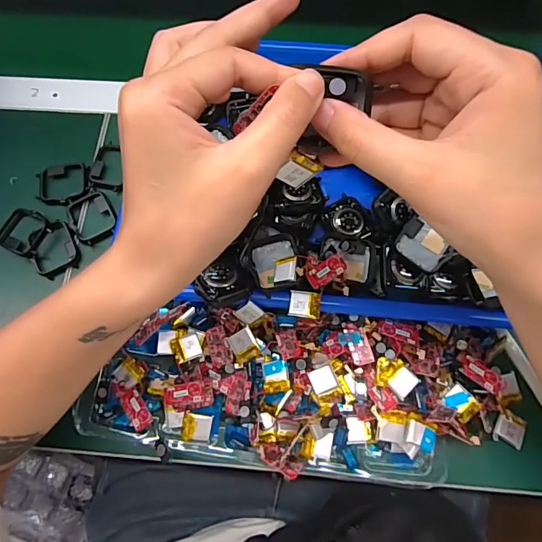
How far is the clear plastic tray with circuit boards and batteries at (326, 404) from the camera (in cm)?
30.3
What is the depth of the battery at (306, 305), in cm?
29.7
